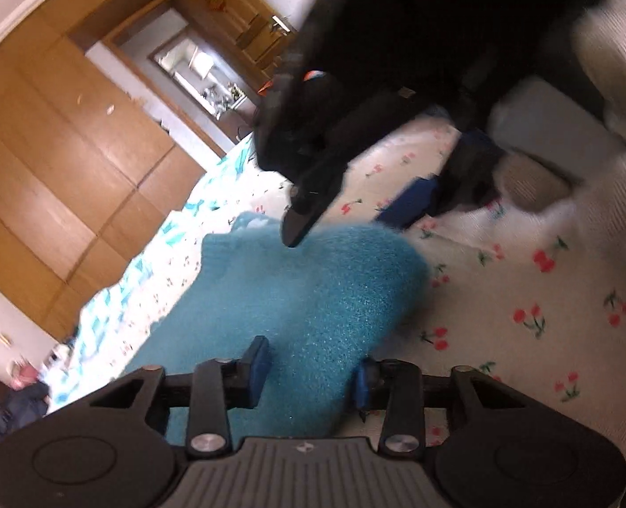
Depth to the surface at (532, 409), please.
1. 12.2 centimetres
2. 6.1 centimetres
2.
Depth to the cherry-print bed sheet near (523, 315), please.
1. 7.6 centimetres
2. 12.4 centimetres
2.
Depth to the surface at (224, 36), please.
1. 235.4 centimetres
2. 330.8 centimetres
1.
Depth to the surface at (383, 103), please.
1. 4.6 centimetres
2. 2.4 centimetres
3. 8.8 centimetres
3.
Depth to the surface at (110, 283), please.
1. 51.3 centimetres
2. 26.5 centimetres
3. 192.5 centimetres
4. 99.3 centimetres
3.
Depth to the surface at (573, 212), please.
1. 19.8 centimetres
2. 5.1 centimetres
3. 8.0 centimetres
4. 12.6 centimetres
4.
